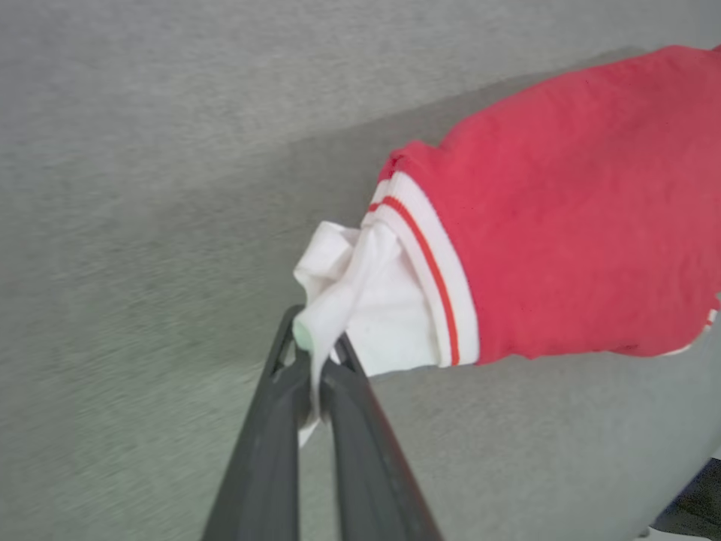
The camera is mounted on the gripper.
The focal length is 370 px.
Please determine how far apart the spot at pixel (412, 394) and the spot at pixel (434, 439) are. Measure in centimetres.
Approximately 2.9 cm

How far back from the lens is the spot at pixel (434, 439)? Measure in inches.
Approximately 8.3 in

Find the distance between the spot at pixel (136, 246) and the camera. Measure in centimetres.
Approximately 15.2 cm

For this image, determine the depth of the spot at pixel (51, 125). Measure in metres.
Approximately 0.142 m

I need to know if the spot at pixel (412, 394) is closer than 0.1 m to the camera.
No

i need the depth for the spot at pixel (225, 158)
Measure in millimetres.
Approximately 174 mm

